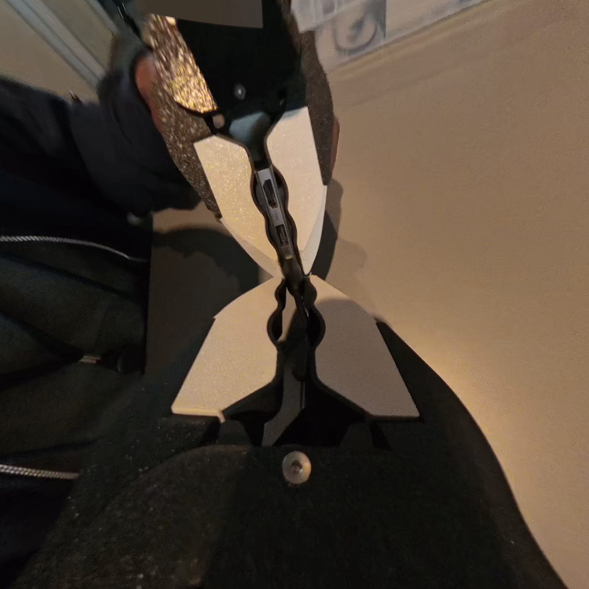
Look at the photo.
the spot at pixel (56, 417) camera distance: 0.193 meters
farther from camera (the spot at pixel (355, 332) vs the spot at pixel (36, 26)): The spot at pixel (36, 26)
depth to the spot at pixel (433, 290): 0.197 meters
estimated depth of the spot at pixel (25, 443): 0.172 meters
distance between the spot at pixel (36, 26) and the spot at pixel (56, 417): 3.389 meters
